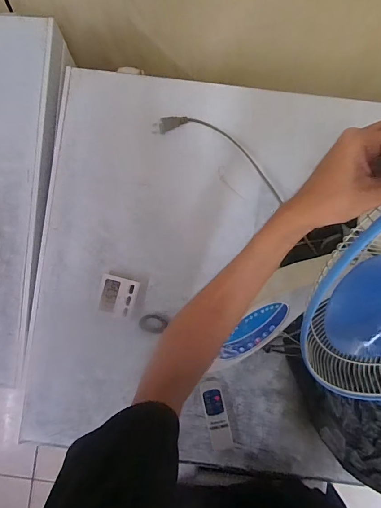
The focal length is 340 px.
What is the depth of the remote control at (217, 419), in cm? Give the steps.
Edges: (208, 380), (225, 450)
True size parallel to the image plane ≈ 12.4 cm
Size in the image = √((225 − 208)² + (450 − 380)²) = 72 px
Depth = focal length × true size / size in the image = 340 × 12.4 / 72 = 58.6 cm
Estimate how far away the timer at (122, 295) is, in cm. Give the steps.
Edges: (122, 277), (112, 315)
True size parallel to the image plane ≈ 6.7 cm
Size in the image = √((122 − 112)² + (315 − 277)²) = 39 px
Depth = focal length × true size / size in the image = 340 × 6.7 / 39 = 58.4 cm
